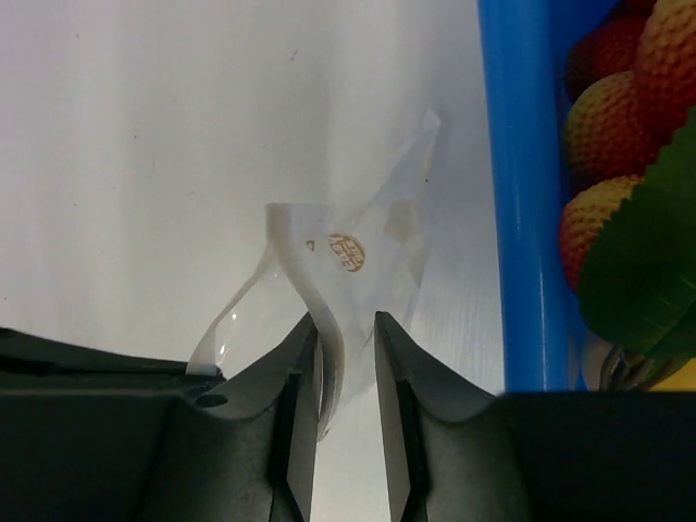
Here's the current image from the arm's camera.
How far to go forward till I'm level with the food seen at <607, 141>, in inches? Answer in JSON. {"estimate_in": 0.5}
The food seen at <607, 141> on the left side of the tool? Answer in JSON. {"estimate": false}
